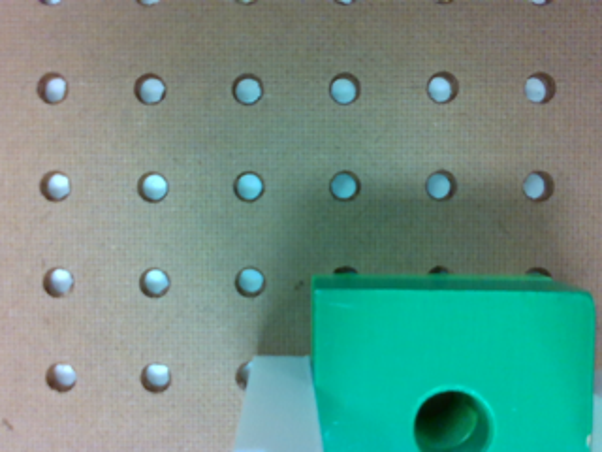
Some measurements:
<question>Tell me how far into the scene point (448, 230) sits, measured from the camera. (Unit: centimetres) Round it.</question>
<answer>Approx. 15 centimetres.</answer>
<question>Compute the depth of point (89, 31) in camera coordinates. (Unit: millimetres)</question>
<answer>Approx. 150 millimetres.</answer>
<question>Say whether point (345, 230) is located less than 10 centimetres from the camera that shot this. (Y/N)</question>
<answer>N.</answer>
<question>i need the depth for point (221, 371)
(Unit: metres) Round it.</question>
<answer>Approx. 0.15 metres.</answer>
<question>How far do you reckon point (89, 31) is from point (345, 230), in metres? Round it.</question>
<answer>Approx. 0.08 metres.</answer>
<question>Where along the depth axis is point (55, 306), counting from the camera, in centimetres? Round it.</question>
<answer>Approx. 15 centimetres.</answer>
